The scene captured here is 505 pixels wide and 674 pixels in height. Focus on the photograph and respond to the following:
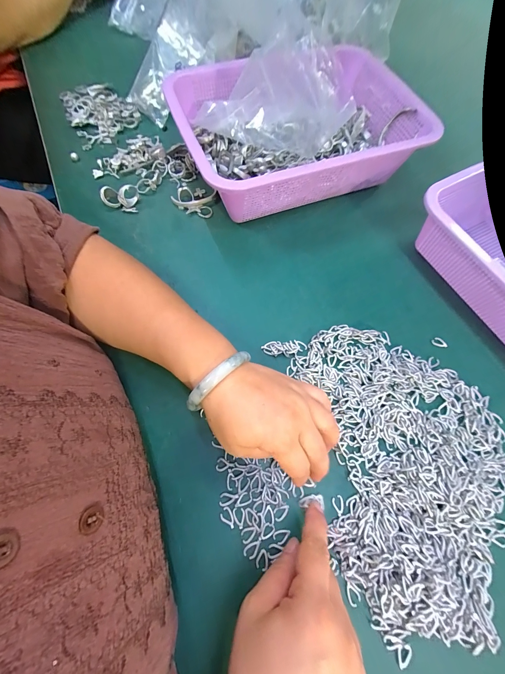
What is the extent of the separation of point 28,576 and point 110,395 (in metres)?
0.098

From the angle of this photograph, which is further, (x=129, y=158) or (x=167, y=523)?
(x=129, y=158)

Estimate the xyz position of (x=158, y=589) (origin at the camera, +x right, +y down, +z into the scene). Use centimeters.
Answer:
(-5.9, 16.0, 16.3)

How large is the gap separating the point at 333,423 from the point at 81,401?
184mm

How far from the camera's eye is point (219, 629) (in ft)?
0.643

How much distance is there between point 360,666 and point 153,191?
490 mm

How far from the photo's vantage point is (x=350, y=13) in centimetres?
38.6

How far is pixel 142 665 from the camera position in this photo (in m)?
0.134

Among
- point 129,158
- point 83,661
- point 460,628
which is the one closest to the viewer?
point 83,661

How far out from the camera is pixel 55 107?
407mm

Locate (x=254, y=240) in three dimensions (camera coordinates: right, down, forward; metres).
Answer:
(0.002, -0.126, 0.337)

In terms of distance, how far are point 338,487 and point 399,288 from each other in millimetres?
243

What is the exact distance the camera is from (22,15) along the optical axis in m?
0.441

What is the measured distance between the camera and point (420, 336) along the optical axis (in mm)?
299

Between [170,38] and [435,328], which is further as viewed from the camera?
[170,38]

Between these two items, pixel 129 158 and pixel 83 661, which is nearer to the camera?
pixel 83 661

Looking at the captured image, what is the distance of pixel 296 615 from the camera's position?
0.151 meters

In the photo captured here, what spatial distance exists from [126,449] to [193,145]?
29.7cm

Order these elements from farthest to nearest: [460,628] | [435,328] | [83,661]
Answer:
[435,328] > [460,628] > [83,661]

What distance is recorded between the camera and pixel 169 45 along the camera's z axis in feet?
1.261

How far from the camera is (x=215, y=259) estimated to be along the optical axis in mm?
322

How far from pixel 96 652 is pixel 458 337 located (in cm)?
38.9

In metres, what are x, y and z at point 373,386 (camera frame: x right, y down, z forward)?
(0.125, 0.051, 0.266)
